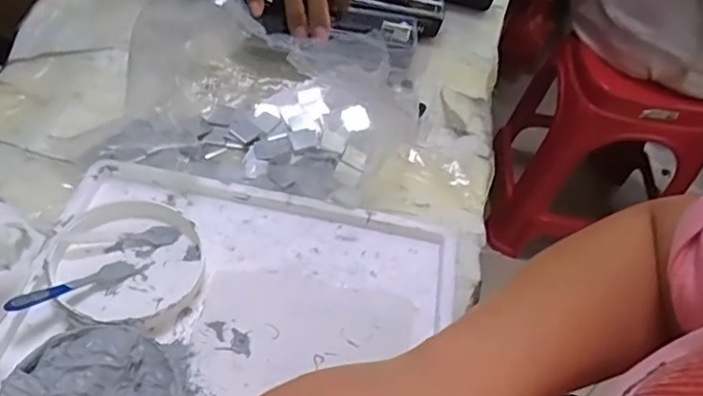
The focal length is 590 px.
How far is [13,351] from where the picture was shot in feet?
1.10

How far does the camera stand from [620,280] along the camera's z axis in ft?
1.10

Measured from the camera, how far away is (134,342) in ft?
1.09

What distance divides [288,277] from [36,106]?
0.28m

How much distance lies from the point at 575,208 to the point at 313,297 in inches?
50.31

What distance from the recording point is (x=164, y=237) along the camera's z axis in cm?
40.0

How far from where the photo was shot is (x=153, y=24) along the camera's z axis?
463 millimetres

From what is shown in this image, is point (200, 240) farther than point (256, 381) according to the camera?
Yes

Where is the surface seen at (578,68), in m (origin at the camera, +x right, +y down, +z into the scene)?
(0.391, -0.223, 1.097)

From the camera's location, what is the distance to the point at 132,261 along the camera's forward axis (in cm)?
38.6

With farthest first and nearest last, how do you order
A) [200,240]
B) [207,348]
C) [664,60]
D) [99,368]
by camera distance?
1. [664,60]
2. [200,240]
3. [207,348]
4. [99,368]

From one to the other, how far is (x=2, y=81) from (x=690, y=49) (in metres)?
0.98

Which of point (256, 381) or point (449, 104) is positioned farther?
point (449, 104)

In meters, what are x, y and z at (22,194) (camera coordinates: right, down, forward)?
(-0.254, -0.003, 0.437)

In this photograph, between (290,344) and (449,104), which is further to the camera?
(449,104)

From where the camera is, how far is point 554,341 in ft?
0.99

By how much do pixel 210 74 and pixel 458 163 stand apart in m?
0.23

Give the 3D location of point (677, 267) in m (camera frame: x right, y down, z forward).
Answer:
(0.171, 0.038, 0.330)

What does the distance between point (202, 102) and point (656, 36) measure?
807 mm

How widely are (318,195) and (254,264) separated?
0.08 metres

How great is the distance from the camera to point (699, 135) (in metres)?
1.09

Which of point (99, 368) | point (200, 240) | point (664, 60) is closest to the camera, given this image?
point (99, 368)

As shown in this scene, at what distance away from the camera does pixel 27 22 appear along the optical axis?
57.2cm
